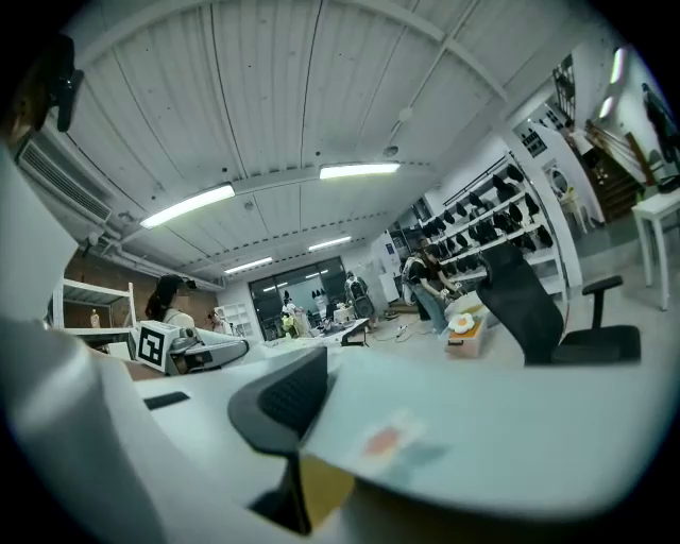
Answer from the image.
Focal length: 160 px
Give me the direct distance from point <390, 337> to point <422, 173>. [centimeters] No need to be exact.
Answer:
320 centimeters
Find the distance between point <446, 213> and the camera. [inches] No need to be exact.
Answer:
90 inches
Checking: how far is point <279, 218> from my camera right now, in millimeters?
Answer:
2901 millimeters
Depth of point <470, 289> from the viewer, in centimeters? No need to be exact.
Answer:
241 centimeters
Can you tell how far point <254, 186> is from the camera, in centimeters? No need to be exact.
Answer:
171 centimeters
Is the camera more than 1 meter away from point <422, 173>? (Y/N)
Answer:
Y
